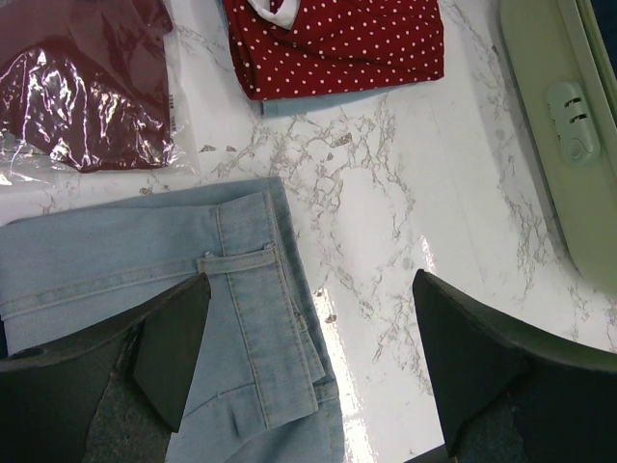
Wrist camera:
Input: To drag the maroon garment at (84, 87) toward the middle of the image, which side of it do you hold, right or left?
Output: Right.
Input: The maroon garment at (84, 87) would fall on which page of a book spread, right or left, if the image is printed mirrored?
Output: Right.
